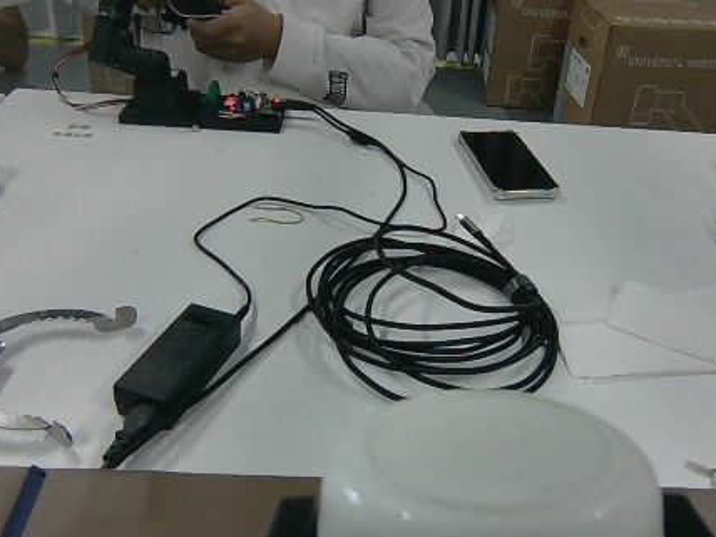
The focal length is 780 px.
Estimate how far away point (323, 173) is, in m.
0.902
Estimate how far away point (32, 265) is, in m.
0.706
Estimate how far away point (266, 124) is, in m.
0.978
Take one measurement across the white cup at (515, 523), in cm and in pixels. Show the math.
Actual span ~ 5.4 cm
Edges: (318, 523), (661, 523)
Span in the image = 661 - 318 = 343 px
